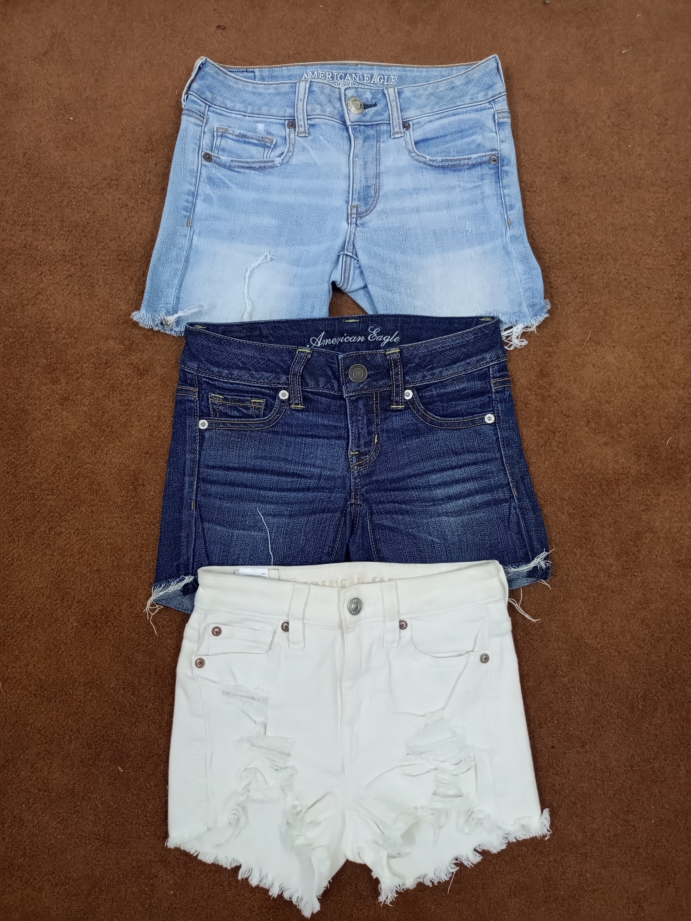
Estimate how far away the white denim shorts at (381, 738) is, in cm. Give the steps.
Endpoints: (167, 812), (549, 812)
Real size ≈ 37.5 cm
Apparent size = 549 - 167 = 382 px
Focal length ≈ 660 px
Depth = focal length * real size / apparent size = 660 * 37.5 / 382 = 64.8 cm
